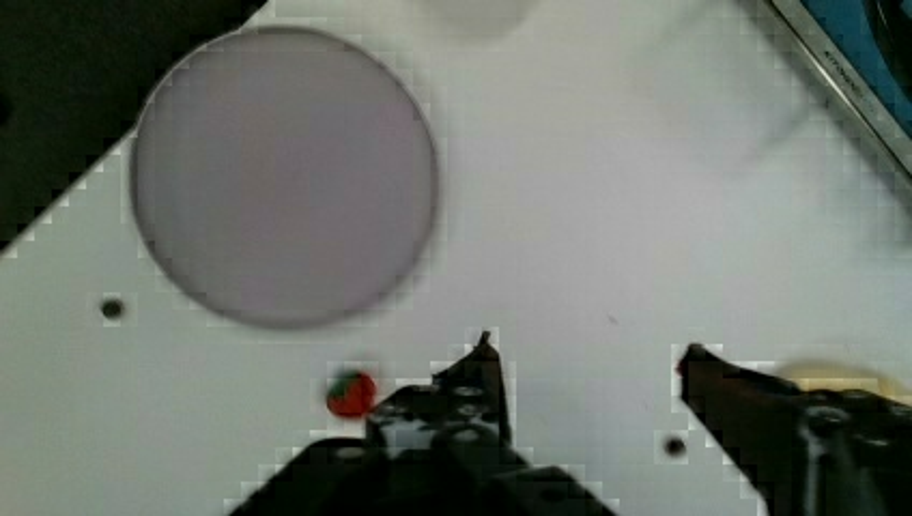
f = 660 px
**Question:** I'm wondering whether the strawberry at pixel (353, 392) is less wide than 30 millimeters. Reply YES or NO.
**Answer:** NO

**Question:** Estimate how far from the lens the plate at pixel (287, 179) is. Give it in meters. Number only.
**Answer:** 0.531

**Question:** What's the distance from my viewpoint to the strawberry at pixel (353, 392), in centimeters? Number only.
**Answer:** 54.1

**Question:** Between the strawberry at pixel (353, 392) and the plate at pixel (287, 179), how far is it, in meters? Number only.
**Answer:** 0.180

